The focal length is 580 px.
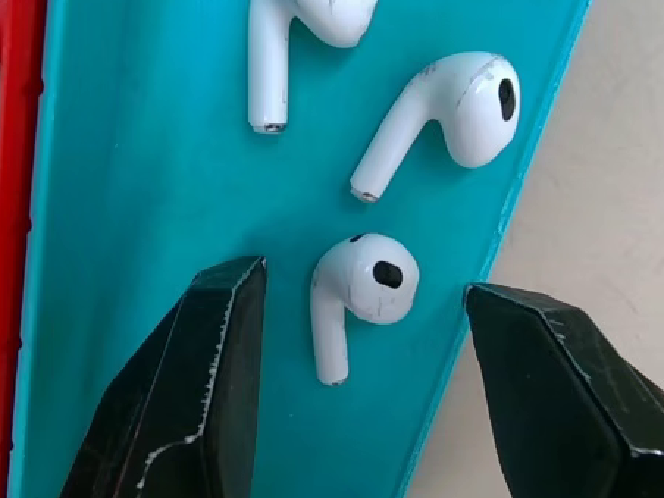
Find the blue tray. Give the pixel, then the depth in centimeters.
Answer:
(144,128), 9.0 centimeters

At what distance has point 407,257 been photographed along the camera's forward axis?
9.7 cm

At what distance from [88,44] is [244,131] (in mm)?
28

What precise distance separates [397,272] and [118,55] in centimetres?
5.3

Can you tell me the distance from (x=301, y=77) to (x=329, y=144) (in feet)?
0.04

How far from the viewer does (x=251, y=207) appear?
0.324 ft

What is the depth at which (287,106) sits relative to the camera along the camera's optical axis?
0.09 meters

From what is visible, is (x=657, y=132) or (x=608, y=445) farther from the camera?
(x=657, y=132)

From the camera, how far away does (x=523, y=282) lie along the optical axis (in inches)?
4.38

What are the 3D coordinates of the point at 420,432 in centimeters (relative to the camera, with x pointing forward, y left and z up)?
(11.7, -1.8, -3.7)

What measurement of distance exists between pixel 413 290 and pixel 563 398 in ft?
0.11

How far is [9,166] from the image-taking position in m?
0.06

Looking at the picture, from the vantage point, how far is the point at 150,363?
70mm

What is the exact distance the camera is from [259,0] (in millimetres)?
84

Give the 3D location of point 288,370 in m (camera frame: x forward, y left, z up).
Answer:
(0.109, 0.008, -0.023)

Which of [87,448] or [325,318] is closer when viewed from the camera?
[87,448]

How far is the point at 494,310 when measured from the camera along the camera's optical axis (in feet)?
0.32

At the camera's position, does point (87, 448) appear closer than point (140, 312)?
Yes
